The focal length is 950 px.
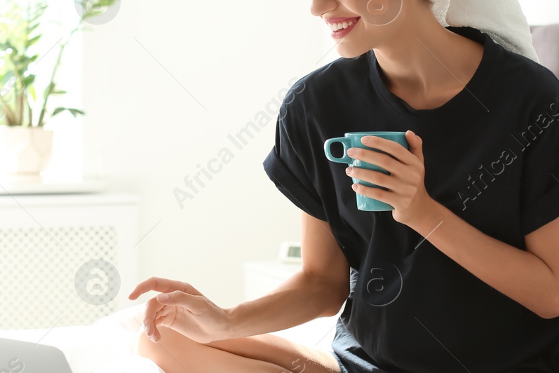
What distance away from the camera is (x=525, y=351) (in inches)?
56.9

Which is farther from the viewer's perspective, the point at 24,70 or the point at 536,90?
the point at 24,70

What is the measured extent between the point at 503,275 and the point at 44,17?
2391 mm

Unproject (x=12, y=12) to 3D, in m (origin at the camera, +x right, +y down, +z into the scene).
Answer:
(-0.89, -0.58, 3.13)

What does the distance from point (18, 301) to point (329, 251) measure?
5.70 ft

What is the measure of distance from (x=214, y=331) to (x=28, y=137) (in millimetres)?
1828

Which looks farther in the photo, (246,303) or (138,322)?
(138,322)

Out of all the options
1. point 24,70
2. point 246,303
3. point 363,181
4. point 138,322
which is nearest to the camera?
point 363,181

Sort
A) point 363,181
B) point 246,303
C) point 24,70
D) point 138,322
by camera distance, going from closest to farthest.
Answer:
point 363,181 → point 246,303 → point 138,322 → point 24,70

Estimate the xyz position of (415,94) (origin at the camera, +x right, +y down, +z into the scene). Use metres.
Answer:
(0.22, -0.15, 1.51)

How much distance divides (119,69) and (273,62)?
59cm

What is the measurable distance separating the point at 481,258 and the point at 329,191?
0.34 m

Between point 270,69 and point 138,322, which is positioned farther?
point 270,69

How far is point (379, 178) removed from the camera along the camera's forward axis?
48.5 inches

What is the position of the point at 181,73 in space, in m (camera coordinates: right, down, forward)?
(-0.35, -0.40, 3.39)

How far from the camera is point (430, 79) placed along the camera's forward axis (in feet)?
4.88

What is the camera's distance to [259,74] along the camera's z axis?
352 centimetres

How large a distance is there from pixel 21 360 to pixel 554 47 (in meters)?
1.77

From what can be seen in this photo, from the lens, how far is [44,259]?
10.2 ft

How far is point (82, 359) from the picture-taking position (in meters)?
1.54

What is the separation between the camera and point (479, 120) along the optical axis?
1.44 m

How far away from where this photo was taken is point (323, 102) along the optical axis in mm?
1589

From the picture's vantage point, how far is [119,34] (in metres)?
3.30
